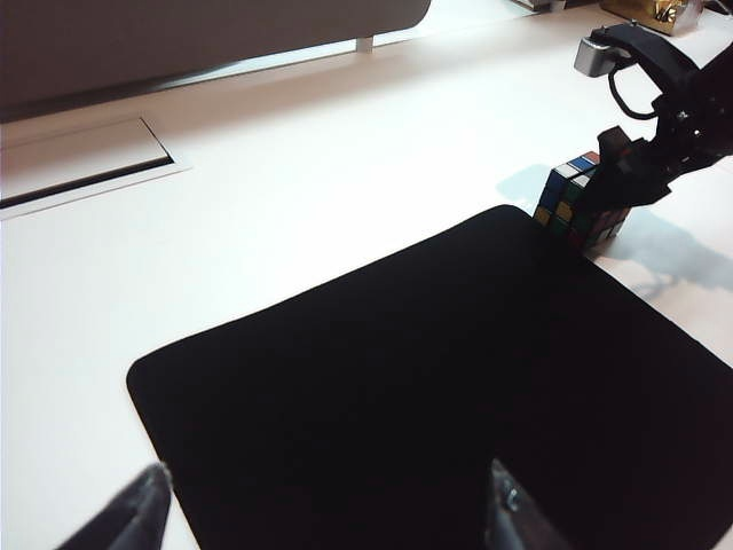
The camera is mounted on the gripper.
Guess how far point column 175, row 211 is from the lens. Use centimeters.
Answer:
Approx. 45.2 cm
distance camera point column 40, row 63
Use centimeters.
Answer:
Approx. 49.2 cm
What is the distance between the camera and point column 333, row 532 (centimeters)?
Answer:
Approx. 28.1 cm
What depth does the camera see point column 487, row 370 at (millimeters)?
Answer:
Approx. 362 mm
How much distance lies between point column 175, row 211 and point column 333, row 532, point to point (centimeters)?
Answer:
Approx. 29.9 cm
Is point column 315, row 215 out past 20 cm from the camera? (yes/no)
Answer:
Yes
